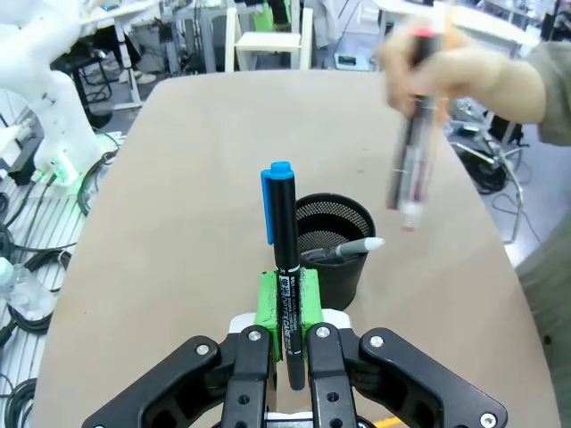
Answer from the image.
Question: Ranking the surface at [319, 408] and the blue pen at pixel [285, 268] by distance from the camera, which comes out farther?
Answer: The blue pen at pixel [285, 268]

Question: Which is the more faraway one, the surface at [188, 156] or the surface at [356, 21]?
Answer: The surface at [356, 21]

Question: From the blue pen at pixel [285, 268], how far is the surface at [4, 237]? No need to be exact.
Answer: About 71cm

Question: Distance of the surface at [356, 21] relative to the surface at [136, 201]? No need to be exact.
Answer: About 389cm

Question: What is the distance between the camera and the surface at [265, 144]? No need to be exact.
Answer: About 51cm

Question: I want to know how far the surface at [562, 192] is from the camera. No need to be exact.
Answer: About 172cm

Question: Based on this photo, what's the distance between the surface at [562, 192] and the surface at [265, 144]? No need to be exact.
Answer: About 236cm

